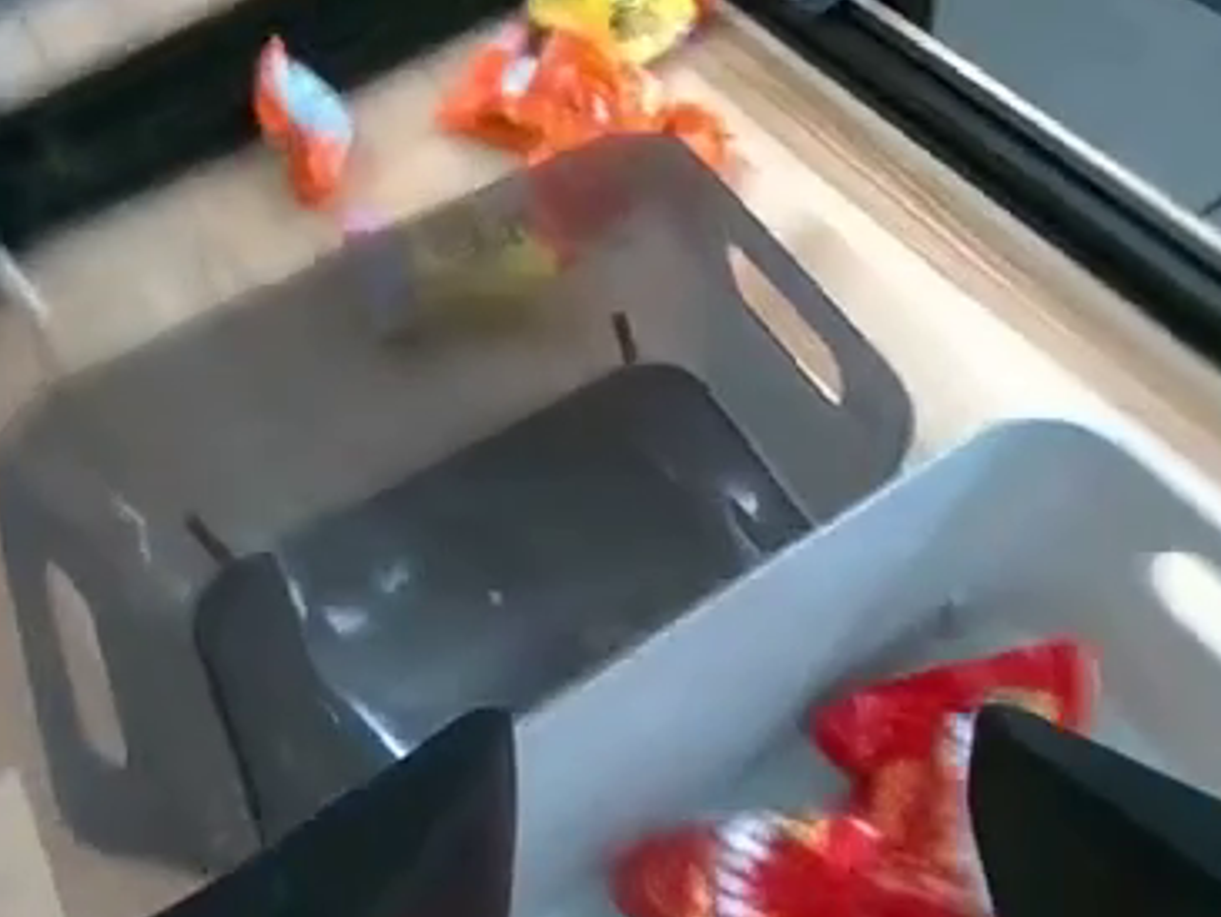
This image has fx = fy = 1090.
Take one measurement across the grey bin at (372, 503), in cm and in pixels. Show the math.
Real size ≈ 20.2 cm
Opposite edges: (30, 683), (803, 278)
Size in pixels = sqrt((803 - 30)^2 + (683 - 278)^2) = 873 px
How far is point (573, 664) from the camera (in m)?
0.30
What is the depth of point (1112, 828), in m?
0.08
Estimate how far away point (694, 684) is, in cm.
23.3
